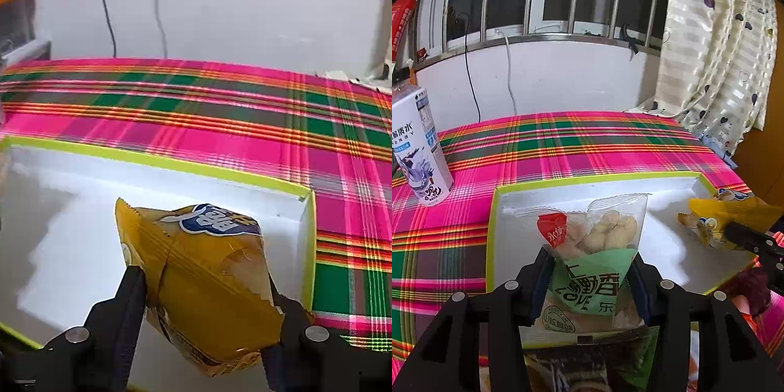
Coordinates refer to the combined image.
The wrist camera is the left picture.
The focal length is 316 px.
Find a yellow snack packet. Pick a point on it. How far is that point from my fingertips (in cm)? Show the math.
Where the fingertips would meet: pixel (197, 278), depth ≈ 12.9 cm
Yellow snack packet: pixel (201, 275), depth ≈ 9.6 cm
Forward = object depth - fingertip depth = 9.6 - 12.9 = -3.3 cm
Right of the fingertips ≈ 0.1 cm
Down from the fingertips ≈ -1.1 cm
Straight-line distance = √(forward² + right² + down²) = √((-3.3)² + 0.1² + (-1.1)²) = 3.5 cm
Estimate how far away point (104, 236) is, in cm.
21.7
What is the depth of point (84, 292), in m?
0.18
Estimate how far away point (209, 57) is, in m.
0.66
